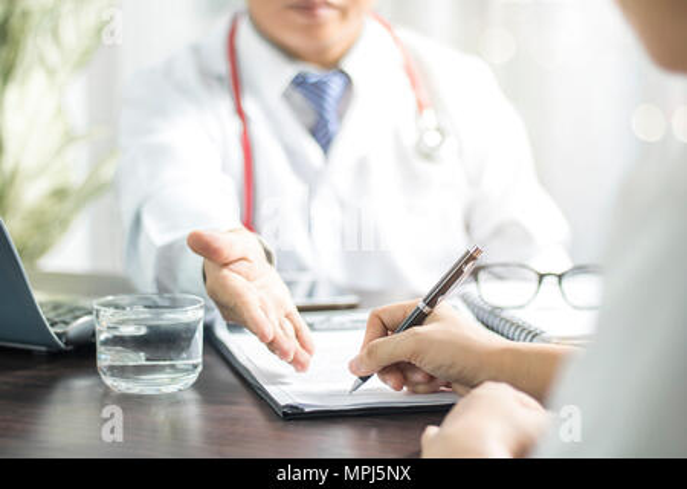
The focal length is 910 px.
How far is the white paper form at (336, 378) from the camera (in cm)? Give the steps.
Endpoints: (212, 329), (455, 399)
Physical span ≈ 21.7 cm
Span in pixels = √((455 - 212)² + (399 - 329)²) = 253 px
Distance from the camera = focal length · physical span / span in pixels = 910 · 21.7 / 253 = 78.1 cm
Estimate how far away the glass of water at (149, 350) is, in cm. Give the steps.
Endpoints: (95, 343), (203, 343)
Physical span ≈ 9.1 cm
Span in pixels = 203 - 95 = 108 px
Distance from the camera = focal length · physical span / span in pixels = 910 · 9.1 / 108 = 76.7 cm
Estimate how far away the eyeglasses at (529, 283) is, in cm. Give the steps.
Endpoints: (474, 284), (602, 284)
Physical span ≈ 14.6 cm
Span in pixels = 602 - 474 = 128 px
Distance from the camera = focal length · physical span / span in pixels = 910 · 14.6 / 128 = 103.8 cm
